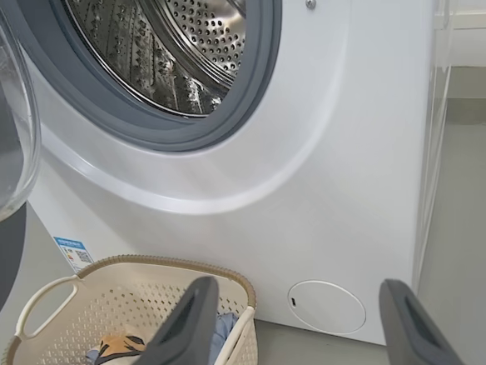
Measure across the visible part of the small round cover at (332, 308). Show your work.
Actual size ≈ 10.4 cm
Edges: (287, 297), (366, 317)
Size in the image = sqrt((366 - 287)^2 + (317 - 297)^2) = 81 px
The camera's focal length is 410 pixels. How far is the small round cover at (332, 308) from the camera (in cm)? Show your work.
Distance from the camera = focal length * actual size / size in the image = 410 * 10.4 / 81 = 52.6 cm
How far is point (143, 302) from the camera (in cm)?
62.3
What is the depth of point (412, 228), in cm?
40.1
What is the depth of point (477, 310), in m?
0.59
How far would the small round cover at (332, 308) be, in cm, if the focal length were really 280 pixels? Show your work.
Distance from the camera = focal length * actual size / size in the image = 280 * 10.4 / 81 = 36.0 cm
